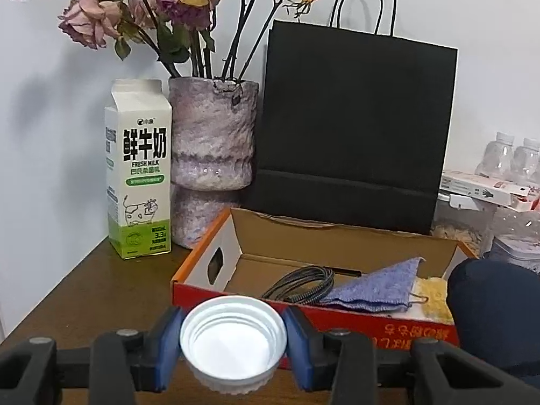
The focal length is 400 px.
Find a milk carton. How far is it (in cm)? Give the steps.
Position in the image: (139, 186)
Edges: (138, 79), (138, 256)
Apparent size = 256 - 79 = 177 px
Real size ≈ 23.6 cm
Distance from the camera = focal length * real size / apparent size = 400 * 23.6 / 177 = 53.3 cm
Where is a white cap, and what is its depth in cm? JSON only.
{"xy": [233, 352], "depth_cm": 13.2}
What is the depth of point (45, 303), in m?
0.401
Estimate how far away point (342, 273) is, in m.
0.533
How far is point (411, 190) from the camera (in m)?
0.505
